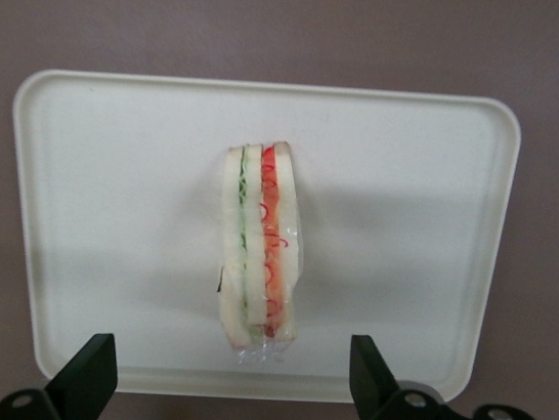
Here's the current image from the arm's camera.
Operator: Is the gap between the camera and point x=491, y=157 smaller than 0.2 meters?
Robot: No.
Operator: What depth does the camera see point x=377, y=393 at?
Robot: I'd estimate 0.114 meters.
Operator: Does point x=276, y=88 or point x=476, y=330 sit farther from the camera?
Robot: Probably point x=476, y=330.
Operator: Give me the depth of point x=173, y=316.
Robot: 0.335 meters from the camera.
